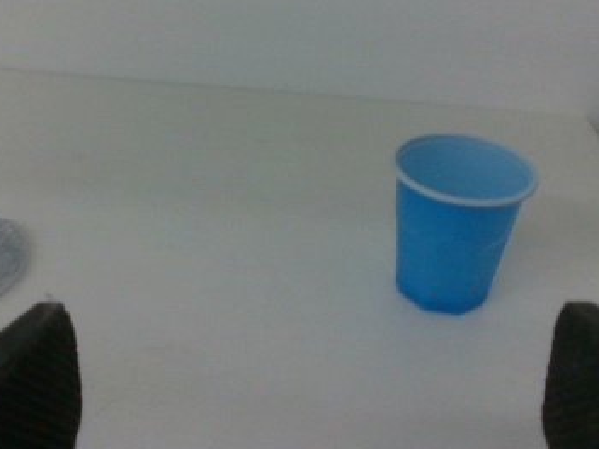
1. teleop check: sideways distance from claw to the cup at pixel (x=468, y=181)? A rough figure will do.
right 0.10 meters
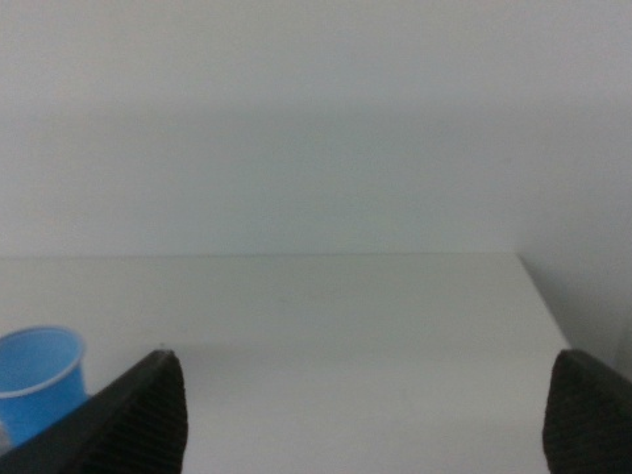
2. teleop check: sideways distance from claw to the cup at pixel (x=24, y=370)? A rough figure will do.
left 0.21 meters
